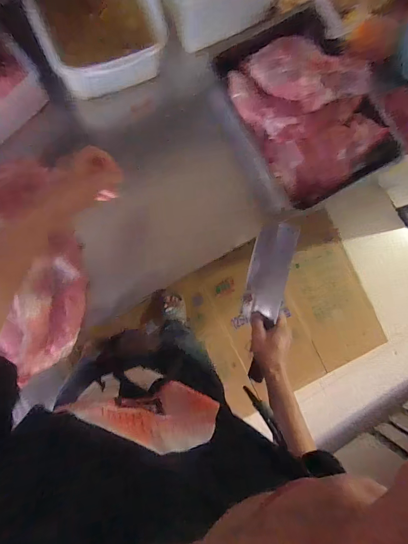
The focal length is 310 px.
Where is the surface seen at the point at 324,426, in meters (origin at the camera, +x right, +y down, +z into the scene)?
(0.568, 0.733, 1.498)

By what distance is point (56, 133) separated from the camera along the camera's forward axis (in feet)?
2.041

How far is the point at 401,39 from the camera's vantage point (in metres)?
0.661

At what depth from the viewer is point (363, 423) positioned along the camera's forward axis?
1.360 metres

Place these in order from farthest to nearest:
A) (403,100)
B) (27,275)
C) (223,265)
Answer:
(223,265)
(403,100)
(27,275)

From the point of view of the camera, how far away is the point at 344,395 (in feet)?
4.833

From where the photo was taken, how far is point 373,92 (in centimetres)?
73.7

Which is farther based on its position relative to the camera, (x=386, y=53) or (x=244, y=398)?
(x=244, y=398)

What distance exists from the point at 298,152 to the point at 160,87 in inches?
12.67

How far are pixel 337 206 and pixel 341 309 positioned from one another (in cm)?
62.0

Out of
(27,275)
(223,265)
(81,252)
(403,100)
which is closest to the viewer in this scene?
(27,275)

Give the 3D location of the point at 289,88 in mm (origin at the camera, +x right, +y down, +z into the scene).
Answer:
(158, -342, 577)

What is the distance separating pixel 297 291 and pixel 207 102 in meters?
0.997

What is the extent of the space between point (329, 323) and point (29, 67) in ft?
4.579

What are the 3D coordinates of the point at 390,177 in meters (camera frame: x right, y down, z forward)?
(0.839, -0.425, 1.422)

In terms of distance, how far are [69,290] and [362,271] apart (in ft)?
5.381

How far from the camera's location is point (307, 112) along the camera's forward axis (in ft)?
1.875

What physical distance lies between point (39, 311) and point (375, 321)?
1404 mm

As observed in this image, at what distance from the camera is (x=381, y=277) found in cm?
170.7

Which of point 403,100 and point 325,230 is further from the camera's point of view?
point 325,230

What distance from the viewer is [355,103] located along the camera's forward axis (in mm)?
631

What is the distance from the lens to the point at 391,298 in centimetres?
167.7

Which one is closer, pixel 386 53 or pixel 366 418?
pixel 386 53
